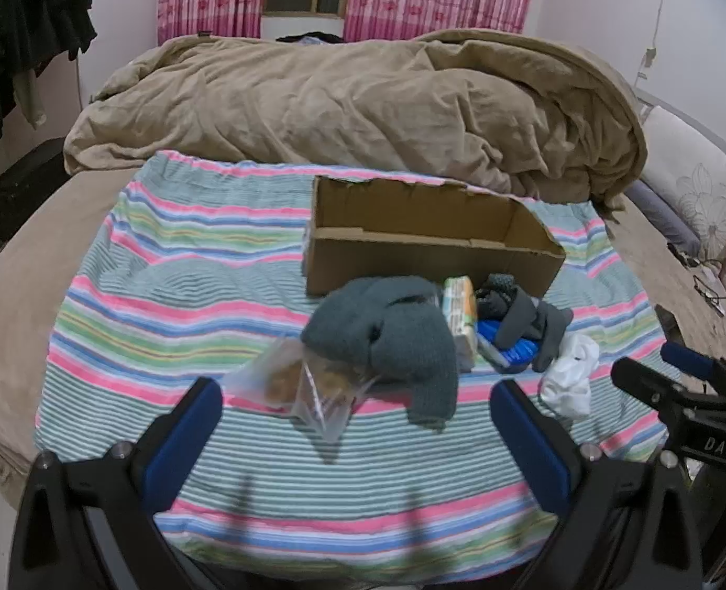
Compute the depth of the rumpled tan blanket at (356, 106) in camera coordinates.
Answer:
Approximately 458 mm
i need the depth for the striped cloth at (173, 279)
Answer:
Approximately 281 mm
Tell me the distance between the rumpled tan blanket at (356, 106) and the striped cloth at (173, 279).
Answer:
Approximately 385 mm
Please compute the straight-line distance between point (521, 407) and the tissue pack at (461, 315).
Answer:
Approximately 147 mm
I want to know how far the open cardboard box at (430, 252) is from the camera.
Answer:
Approximately 261 mm
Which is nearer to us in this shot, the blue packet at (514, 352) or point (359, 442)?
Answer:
Point (359, 442)
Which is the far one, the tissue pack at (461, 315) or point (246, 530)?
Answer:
The tissue pack at (461, 315)
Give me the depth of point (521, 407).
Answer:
Approximately 92 mm
